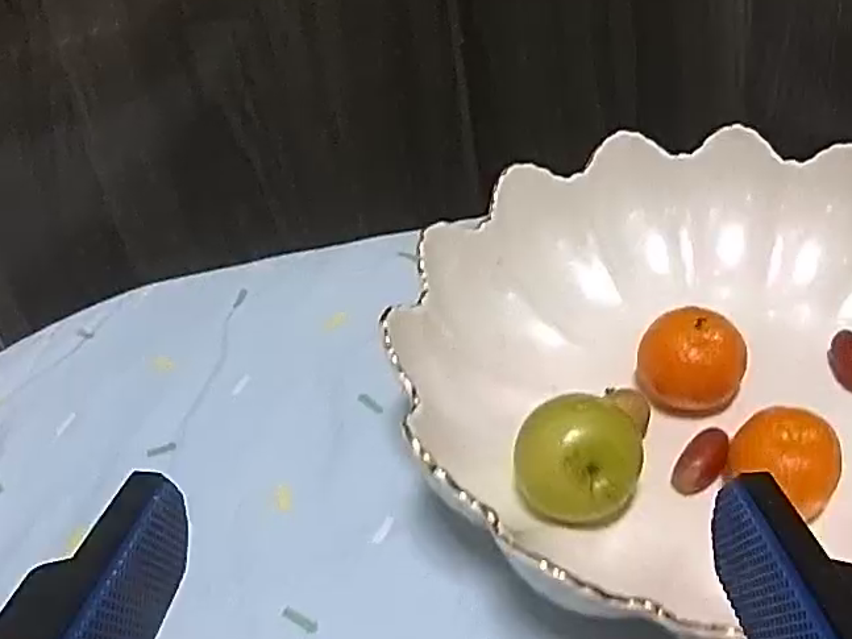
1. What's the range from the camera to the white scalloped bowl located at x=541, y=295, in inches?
Somewhere near 15.4 inches.
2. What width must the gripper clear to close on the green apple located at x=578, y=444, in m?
Maybe 0.047 metres.
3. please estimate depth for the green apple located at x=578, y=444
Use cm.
28.3 centimetres from the camera.
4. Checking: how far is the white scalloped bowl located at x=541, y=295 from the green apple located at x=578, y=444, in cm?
Roughly 11.9 centimetres in a straight line.
